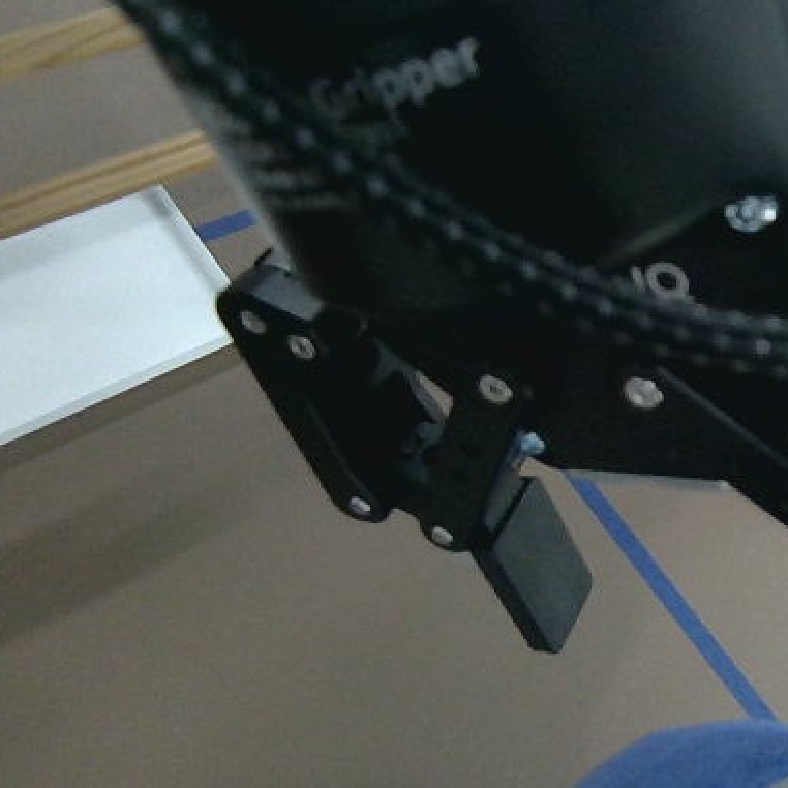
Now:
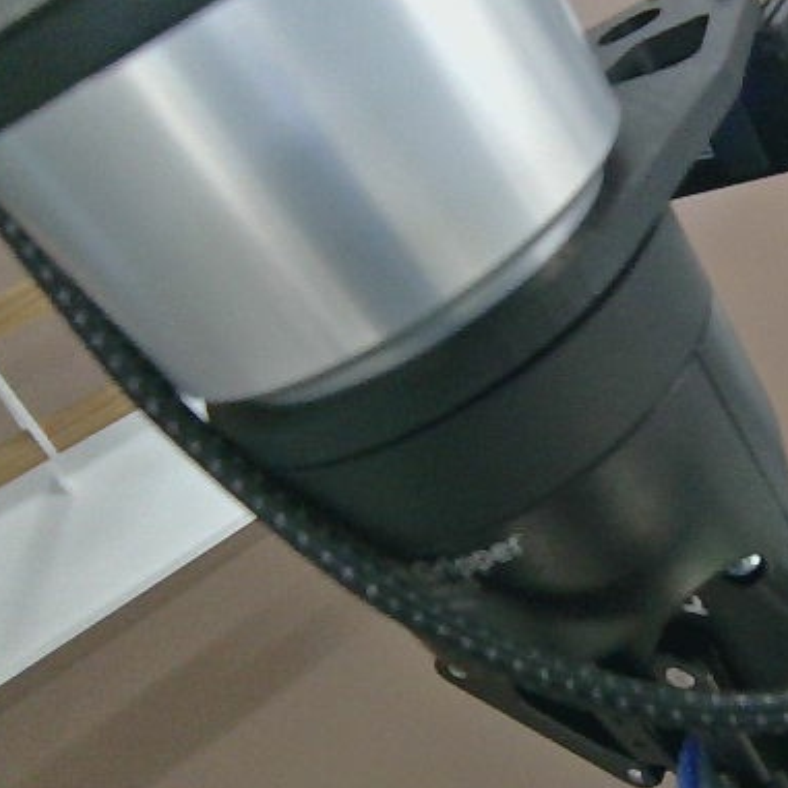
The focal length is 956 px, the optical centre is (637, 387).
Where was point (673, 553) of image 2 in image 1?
moved
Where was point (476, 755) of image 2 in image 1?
[337, 679]
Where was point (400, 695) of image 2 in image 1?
[261, 604]
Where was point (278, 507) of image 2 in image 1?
moved
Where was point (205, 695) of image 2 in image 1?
[39, 578]
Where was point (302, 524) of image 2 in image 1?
moved
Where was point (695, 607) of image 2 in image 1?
moved
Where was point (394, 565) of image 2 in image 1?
moved
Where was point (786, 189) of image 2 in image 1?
hidden
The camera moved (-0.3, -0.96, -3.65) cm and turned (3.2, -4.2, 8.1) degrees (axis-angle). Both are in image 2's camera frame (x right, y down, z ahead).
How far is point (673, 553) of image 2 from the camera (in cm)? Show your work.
Same point in image 1: it moved, so can't triangulate
Estimated depth ≈ 15.2 cm
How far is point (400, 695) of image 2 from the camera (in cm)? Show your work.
Same point in image 1: (261, 604)
Lens distortion: small
Without the rotation = (261, 604) rotated by (-3.2, 4.2, -8.1) degrees = (372, 701)
Shift in x = 372 − 400 = -28 px
Pixels from centre = 372 − 637 = -265 px
Depth = (focal length × move right − pixels from centre × move ahead) / shift = (956 × (-0.3) − (-265) × (-3.65)) / (-28) = (-286.8 − 967.25) / (-28) = -1254.05 / (-28) = 44.8 cm
